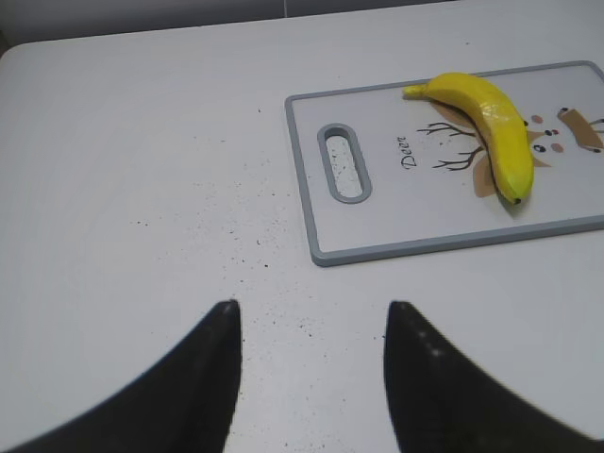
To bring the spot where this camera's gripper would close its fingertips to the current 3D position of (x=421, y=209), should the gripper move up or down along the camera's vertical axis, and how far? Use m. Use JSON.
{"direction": "up", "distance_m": 0.036}

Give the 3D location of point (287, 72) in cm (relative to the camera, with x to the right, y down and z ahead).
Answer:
(-2.1, -16.6, 54.7)

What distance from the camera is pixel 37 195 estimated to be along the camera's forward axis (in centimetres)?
44.1

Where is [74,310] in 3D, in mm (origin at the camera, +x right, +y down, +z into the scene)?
(-180, 76, 364)

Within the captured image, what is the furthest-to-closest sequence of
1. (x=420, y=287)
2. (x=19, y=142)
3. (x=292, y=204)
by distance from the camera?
(x=19, y=142) → (x=292, y=204) → (x=420, y=287)

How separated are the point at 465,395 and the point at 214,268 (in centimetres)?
32.4

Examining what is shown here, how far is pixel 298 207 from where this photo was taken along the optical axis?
0.420m

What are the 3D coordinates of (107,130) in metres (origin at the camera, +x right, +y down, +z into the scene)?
(-0.210, -0.087, 0.495)

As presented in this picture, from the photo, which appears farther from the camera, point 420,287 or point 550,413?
point 420,287

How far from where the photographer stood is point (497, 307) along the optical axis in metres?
0.352

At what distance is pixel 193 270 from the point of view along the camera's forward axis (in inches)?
15.08

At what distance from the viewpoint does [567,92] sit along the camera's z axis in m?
0.496

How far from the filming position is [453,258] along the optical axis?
1.248 feet

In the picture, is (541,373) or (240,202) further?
(240,202)

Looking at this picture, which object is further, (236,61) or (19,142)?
(236,61)

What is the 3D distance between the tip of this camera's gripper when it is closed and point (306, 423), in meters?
0.215

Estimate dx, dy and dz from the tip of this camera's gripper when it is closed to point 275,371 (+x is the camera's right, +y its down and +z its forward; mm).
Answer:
(-23, 80, 209)

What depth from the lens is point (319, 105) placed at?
1.647 ft

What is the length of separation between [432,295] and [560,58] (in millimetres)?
356

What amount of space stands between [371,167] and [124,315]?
25.0 centimetres

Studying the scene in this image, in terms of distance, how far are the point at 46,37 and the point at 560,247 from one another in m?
0.672

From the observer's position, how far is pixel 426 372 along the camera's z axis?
8.5 cm

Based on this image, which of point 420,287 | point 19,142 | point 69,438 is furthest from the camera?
point 19,142

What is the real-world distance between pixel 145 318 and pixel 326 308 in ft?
0.455

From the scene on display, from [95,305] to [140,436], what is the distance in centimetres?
33.8

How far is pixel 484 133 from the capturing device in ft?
1.443

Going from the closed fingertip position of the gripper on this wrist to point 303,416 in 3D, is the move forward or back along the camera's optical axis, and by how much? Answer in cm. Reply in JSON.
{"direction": "forward", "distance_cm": 19.0}
